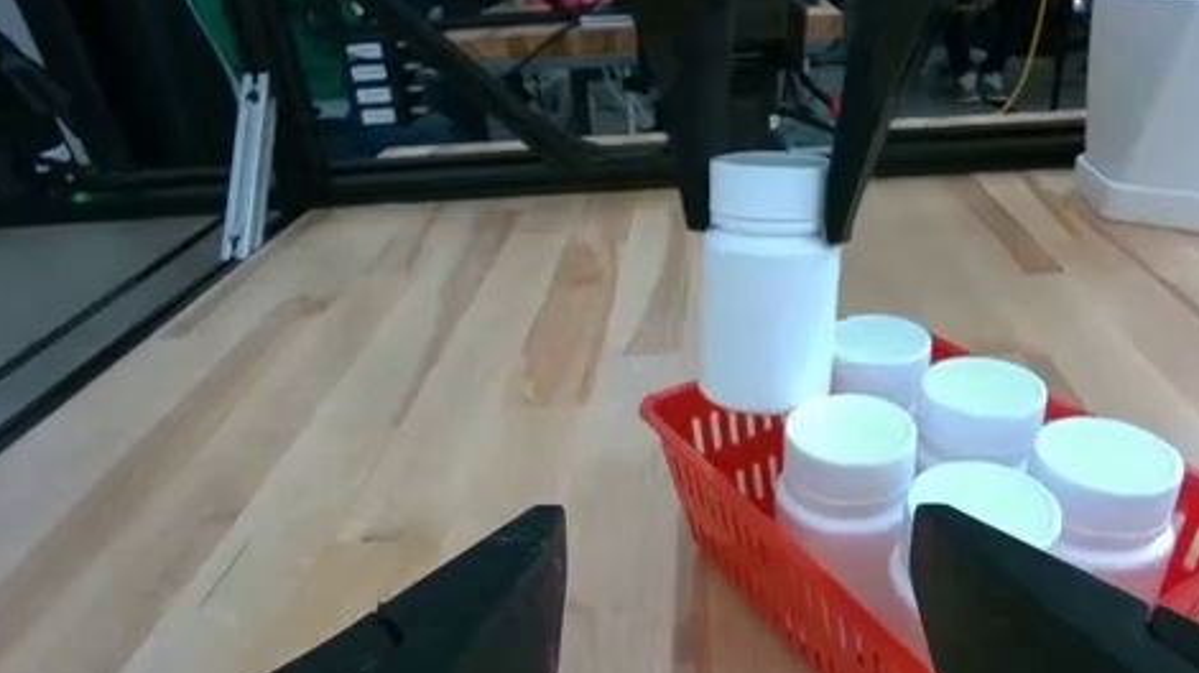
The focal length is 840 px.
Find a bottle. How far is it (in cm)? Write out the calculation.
Location: (771, 263)
Edges: (763, 414), (777, 154)
Span in the image = sqrt((777 - 763)^2 + (414 - 154)^2) = 260 px
Actual span: about 7.3 cm
Distance from the camera = focal length * actual span / span in the image = 840 * 7.3 / 260 = 23.6 cm
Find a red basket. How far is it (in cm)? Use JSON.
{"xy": [822, 618], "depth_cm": 21.9}
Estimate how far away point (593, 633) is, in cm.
26.6
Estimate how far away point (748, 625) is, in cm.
26.5
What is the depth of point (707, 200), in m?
0.234
